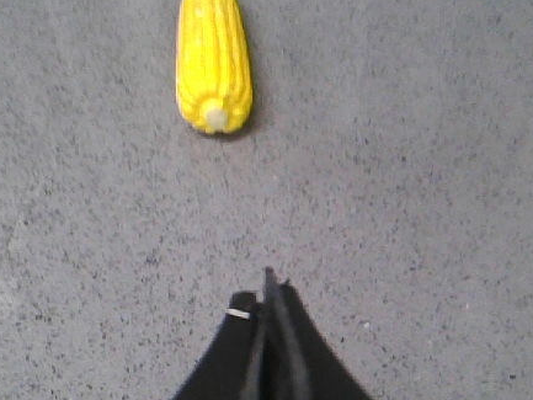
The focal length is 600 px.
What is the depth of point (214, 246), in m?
0.348
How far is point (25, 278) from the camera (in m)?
0.338
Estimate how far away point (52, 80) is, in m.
0.451
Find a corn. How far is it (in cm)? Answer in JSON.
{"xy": [212, 76], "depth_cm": 37.9}
